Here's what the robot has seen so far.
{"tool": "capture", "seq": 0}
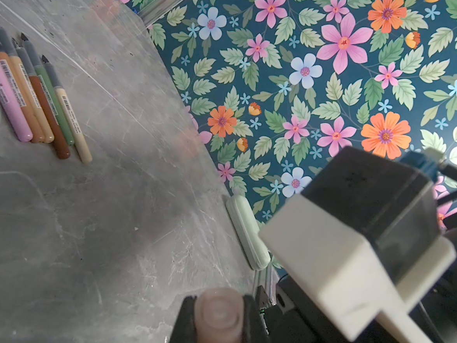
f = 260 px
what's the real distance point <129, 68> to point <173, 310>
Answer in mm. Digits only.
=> 402
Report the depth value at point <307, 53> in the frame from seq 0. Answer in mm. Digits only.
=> 719
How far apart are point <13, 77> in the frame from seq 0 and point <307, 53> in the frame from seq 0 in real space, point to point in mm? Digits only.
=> 682
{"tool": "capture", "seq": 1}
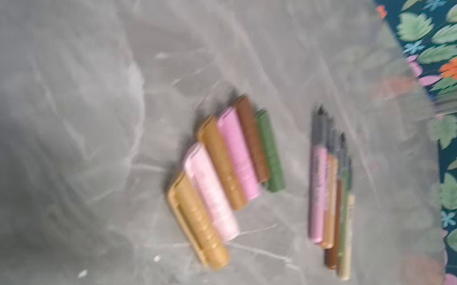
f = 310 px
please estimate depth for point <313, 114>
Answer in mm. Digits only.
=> 316
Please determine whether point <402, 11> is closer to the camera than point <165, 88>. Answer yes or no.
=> no
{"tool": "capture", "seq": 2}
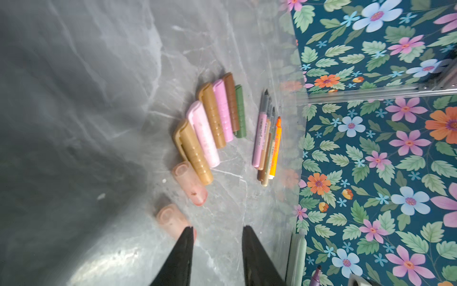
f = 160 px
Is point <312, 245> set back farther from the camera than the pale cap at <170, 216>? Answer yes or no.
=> yes
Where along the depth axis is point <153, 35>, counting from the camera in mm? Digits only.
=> 106
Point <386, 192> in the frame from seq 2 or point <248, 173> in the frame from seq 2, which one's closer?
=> point <248, 173> in the frame from seq 2
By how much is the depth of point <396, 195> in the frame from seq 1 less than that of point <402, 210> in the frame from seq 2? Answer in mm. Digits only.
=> 76
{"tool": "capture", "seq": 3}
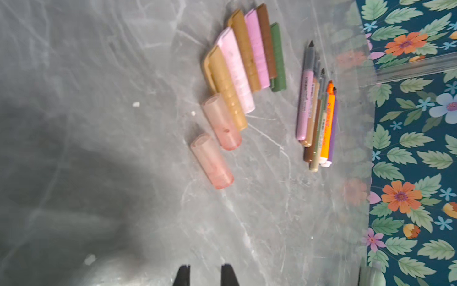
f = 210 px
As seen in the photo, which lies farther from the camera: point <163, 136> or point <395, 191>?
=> point <395, 191>
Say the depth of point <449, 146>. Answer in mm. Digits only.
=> 642
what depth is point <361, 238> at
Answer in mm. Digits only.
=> 557
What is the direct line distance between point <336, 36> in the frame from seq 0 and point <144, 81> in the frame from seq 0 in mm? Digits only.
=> 522
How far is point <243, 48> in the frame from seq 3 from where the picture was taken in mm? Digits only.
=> 169
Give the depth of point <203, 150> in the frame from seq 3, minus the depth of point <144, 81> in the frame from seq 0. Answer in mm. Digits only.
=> -399
